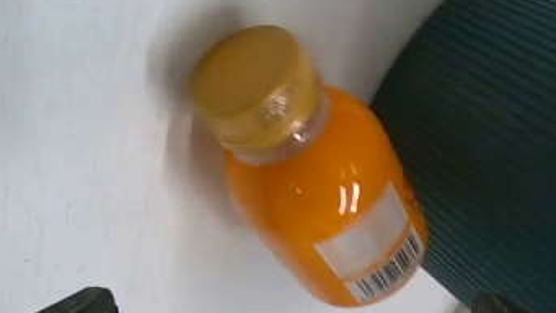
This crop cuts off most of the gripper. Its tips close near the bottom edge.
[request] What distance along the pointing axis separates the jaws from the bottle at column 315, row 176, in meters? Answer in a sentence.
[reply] Measured along the approach axis, the fingertips are short of the bottle at column 315, row 176 by 0.07 m.
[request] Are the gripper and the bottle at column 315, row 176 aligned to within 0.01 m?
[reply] No.
